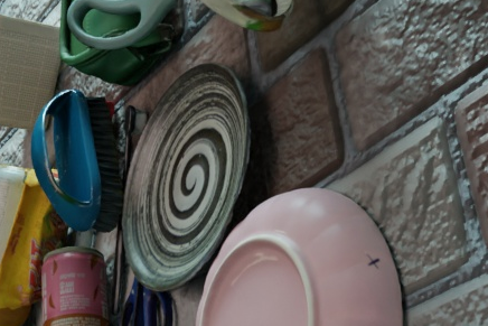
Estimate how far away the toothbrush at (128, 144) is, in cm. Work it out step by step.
Edge pixels: (123, 101), (117, 315)
Real size across the line of sight ≈ 18.4 cm
Size in the image = √((123 - 117)² + (315 - 101)²) = 214 px
Focal length ≈ 1030 px
Distance from the camera = focal length × real size / size in the image = 1030 × 18.4 / 214 = 88.6 cm
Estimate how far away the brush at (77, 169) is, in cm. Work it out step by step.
Edge pixels: (68, 90), (85, 231)
Real size across the line of sight ≈ 12.3 cm
Size in the image = √((85 - 68)² + (231 - 90)²) = 142 px
Distance from the camera = focal length × real size / size in the image = 1030 × 12.3 / 142 = 89.2 cm
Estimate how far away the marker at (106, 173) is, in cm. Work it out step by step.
Edge pixels: (103, 97), (107, 232)
Real size across the line of sight ≈ 12.4 cm
Size in the image = √((107 - 103)² + (232 - 97)²) = 135 px
Distance from the camera = focal length × real size / size in the image = 1030 × 12.4 / 135 = 94.6 cm
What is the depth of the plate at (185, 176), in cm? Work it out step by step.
Edge pixels: (211, 64), (158, 290)
Real size across the line of sight ≈ 17.7 cm
Size in the image = √((211 - 158)² + (290 - 64)²) = 232 px
Distance from the camera = focal length × real size / size in the image = 1030 × 17.7 / 232 = 78.6 cm
